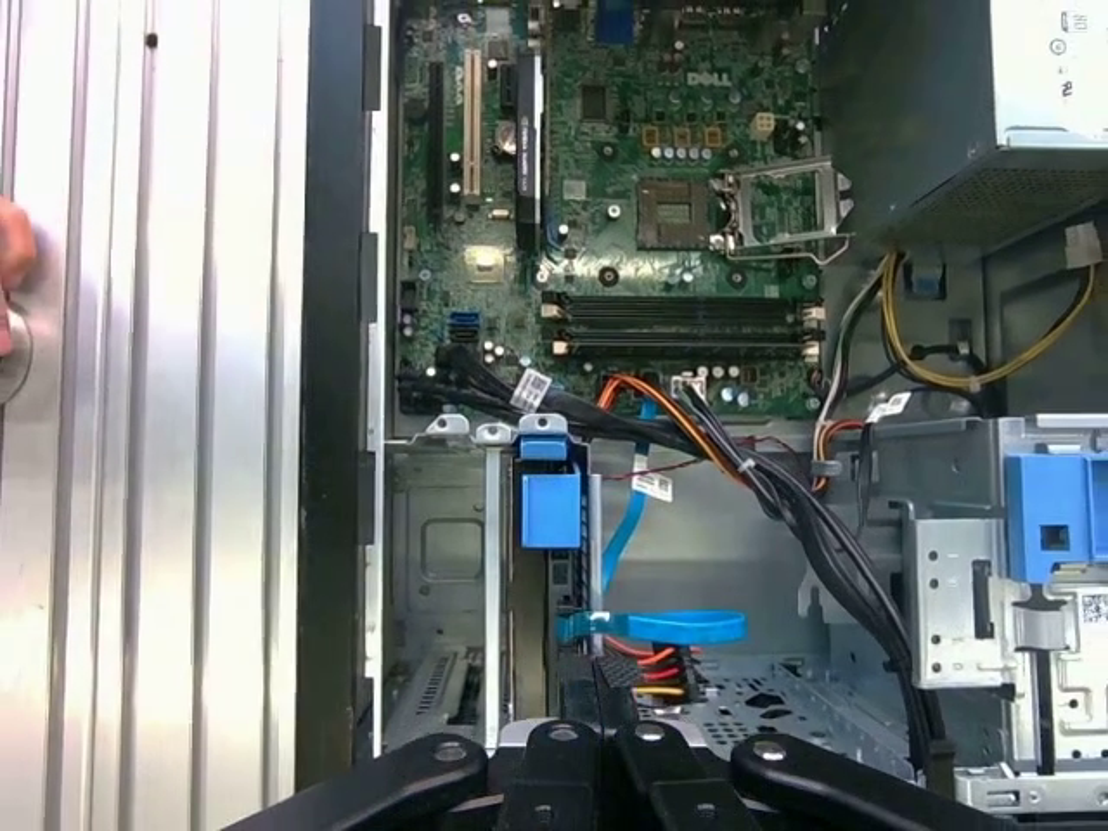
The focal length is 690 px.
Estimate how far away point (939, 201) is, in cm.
32.2
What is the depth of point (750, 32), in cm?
41.4
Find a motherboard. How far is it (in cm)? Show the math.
Pixel: (620, 203)
Endpoints: (403, 200), (835, 211)
Size in the image = sqrt((835 - 403)**2 + (211 - 200)**2) = 432 px
Real size ~ 24.7 cm
Depth = focal length * real size / size in the image = 690 * 24.7 / 432 = 39.5 cm
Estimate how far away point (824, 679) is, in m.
0.391
